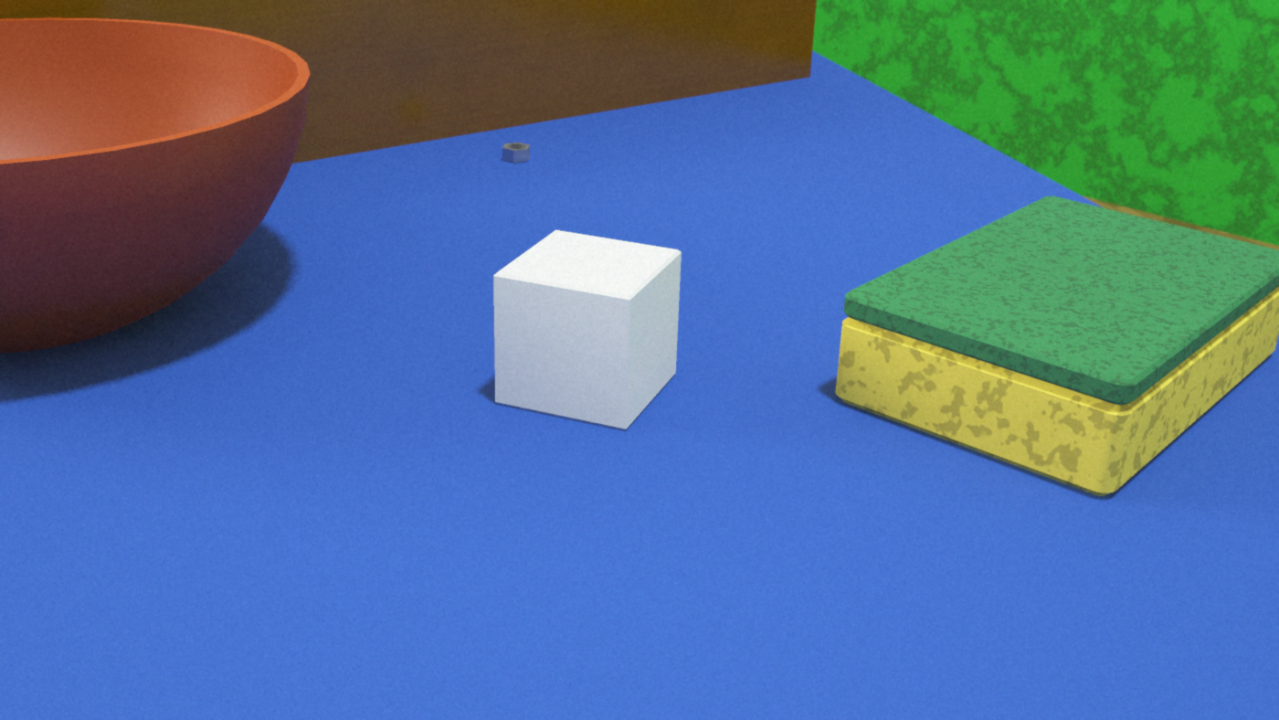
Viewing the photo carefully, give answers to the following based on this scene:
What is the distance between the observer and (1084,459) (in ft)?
0.99

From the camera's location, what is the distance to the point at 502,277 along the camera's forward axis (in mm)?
322

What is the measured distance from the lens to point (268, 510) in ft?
0.95

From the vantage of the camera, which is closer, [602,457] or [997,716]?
[997,716]

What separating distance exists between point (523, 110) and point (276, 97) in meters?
0.18

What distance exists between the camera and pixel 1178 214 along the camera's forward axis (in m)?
3.45

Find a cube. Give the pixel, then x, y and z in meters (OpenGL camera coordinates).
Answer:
[586, 327], at (-0.012, 0.007, -0.319)

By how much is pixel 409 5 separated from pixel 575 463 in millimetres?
270

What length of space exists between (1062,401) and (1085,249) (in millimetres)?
79

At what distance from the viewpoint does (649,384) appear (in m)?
0.34

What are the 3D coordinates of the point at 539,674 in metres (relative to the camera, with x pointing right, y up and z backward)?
(-0.017, -0.055, -0.242)

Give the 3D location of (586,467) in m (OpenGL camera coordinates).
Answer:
(-0.012, -0.024, -0.310)

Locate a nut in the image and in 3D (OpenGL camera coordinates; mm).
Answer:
[516,153], at (-46, 78, -519)

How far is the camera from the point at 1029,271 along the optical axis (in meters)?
0.35

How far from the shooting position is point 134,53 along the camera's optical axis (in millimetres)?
432

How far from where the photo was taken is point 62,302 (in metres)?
0.33

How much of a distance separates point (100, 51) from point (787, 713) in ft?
1.04

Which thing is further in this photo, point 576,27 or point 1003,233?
point 576,27

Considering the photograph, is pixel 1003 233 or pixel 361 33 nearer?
pixel 1003 233
